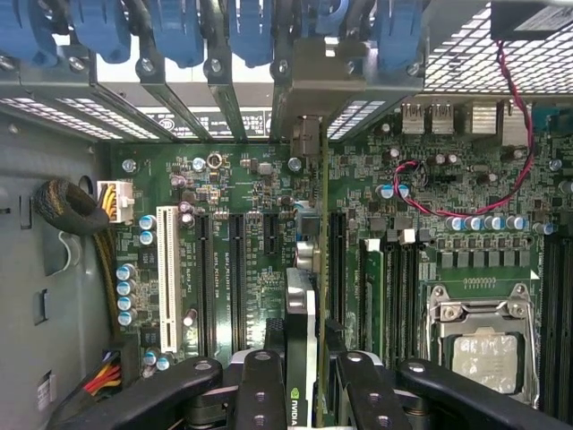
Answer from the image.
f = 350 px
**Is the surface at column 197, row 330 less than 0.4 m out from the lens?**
Yes.

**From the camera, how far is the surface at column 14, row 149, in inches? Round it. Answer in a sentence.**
The estimated depth of the surface at column 14, row 149 from the camera is 5 in.

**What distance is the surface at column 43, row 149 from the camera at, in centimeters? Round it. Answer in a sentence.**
The camera sees the surface at column 43, row 149 at a depth of 16 cm.

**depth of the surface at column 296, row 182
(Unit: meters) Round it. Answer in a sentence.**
The surface at column 296, row 182 is at a depth of 0.22 m.

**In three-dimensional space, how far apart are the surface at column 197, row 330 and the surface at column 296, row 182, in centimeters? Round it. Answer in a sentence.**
The segment joining the surface at column 197, row 330 and the surface at column 296, row 182 has a length of 11 cm.

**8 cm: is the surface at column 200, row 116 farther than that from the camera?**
Yes.

